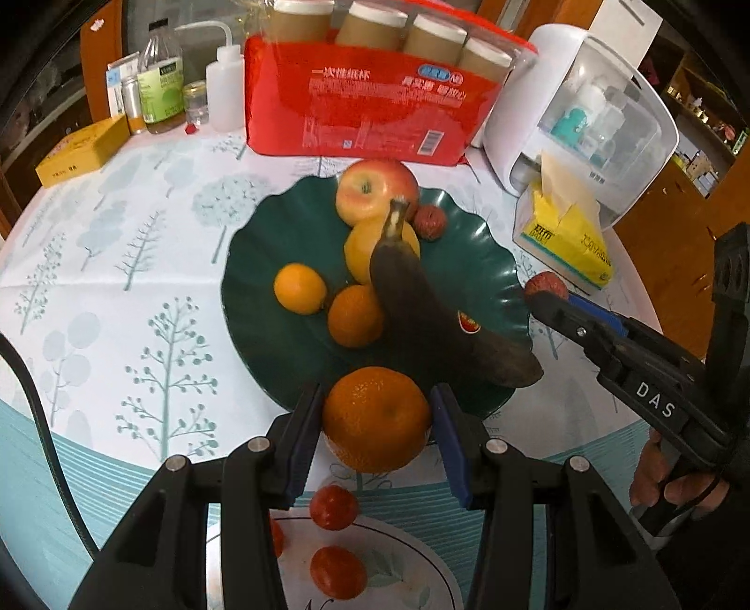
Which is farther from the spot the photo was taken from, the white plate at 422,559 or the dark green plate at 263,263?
the dark green plate

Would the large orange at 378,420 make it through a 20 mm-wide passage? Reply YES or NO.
NO

